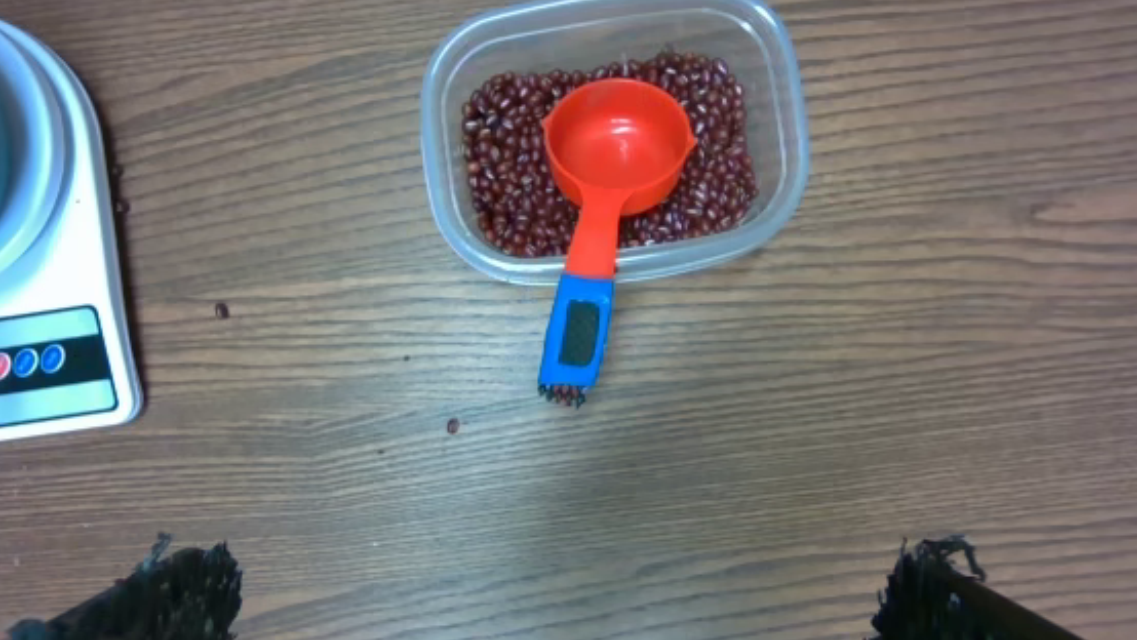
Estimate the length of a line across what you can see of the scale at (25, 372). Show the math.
True span: about 20.3 cm
Edges: (27, 35), (27, 435)
Apparent span = 435 - 35 = 400 px
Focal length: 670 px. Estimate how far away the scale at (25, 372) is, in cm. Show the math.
Distance from the camera = focal length * true span / apparent span = 670 * 20.3 / 400 = 34.0 cm
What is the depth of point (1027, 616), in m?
0.07
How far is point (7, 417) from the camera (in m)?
0.34
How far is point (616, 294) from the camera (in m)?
0.35
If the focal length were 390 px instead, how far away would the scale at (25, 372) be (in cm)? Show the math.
Distance from the camera = focal length * true span / apparent span = 390 * 20.3 / 400 = 19.8 cm
